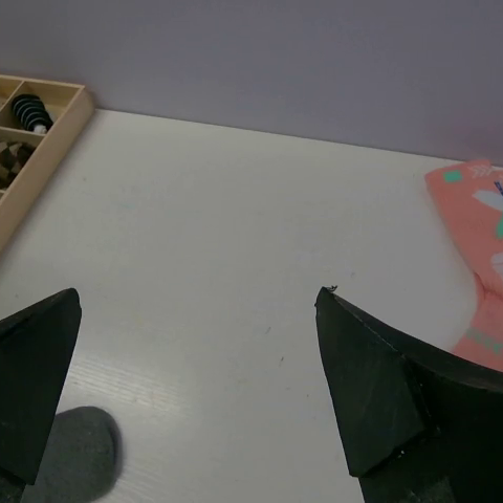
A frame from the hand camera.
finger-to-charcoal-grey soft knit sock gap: 346 mm
